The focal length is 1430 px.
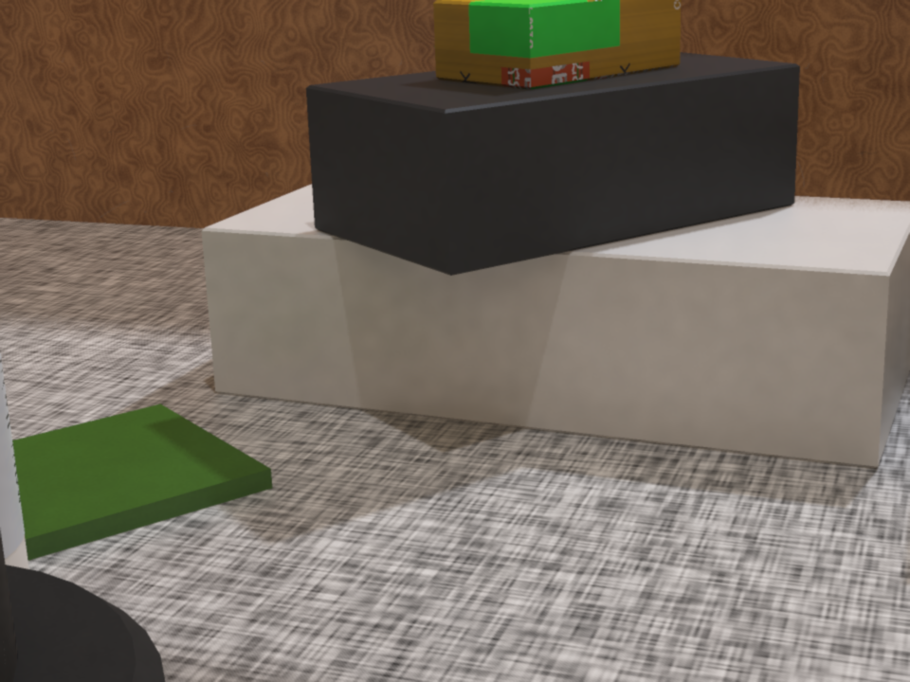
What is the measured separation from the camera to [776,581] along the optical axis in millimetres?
309

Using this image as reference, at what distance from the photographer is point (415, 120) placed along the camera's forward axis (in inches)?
14.11

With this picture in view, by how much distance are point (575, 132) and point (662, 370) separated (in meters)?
0.067

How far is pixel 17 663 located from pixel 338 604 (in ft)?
0.322

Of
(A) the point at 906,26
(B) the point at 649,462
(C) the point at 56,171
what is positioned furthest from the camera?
(C) the point at 56,171

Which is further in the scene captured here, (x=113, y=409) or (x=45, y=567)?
(x=113, y=409)

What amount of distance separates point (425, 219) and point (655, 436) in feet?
0.284

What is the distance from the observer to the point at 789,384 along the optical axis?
367 mm

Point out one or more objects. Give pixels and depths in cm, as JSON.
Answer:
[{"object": "box", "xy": [587, 329], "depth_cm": 38.4}]

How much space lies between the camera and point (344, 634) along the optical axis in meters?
0.292

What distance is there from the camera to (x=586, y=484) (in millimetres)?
362

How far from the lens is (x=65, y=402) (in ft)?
1.427

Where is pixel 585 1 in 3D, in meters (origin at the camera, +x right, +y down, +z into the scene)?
(0.035, -0.091, 0.383)

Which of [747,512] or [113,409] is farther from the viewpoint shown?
[113,409]

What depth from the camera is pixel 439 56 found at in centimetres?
40.0

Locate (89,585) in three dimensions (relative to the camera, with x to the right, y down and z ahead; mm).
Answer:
(-81, 54, 317)

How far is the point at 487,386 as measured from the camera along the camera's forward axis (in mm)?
401

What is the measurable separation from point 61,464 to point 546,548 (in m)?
0.132
